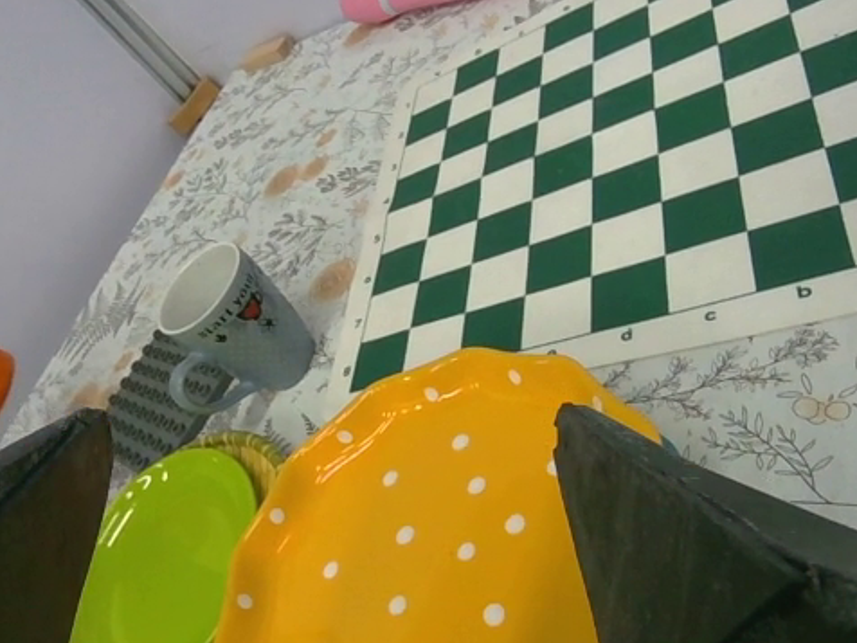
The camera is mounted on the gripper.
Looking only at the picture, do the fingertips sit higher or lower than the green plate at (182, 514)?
Higher
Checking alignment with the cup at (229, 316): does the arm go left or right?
Left
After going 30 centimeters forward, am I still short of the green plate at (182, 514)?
No
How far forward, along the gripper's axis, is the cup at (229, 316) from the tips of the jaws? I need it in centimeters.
21.2 centimeters
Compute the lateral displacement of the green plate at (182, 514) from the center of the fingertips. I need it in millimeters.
Left by 90 millimeters
